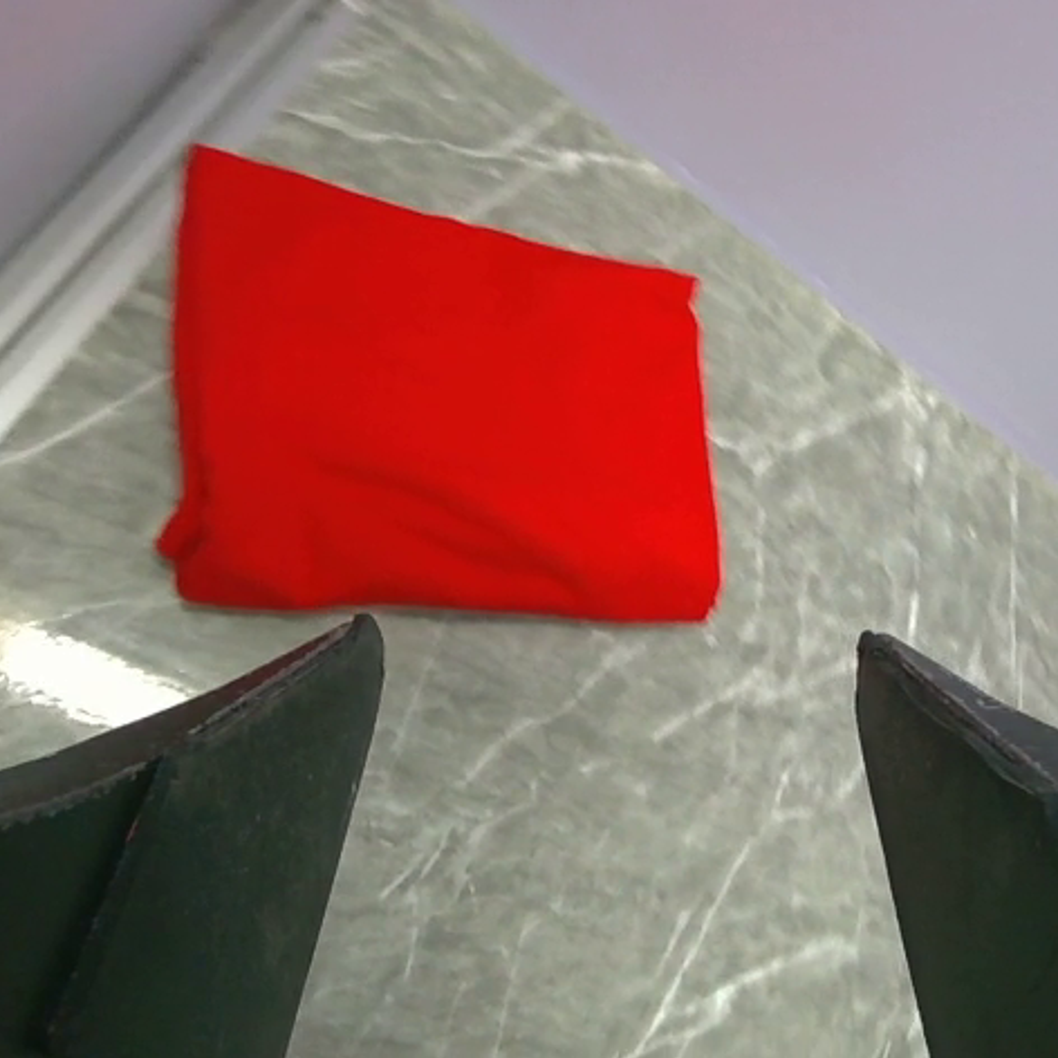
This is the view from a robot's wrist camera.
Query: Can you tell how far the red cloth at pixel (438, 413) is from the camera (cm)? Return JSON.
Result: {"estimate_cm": 41.2}
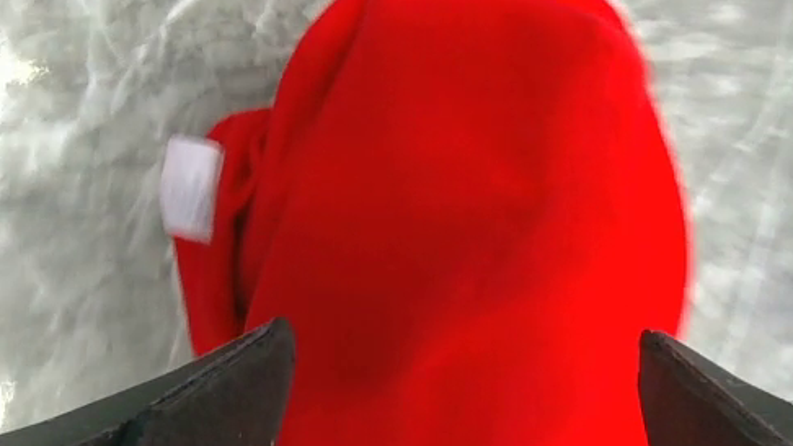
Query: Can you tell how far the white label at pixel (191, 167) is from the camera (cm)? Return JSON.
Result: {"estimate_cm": 18.1}
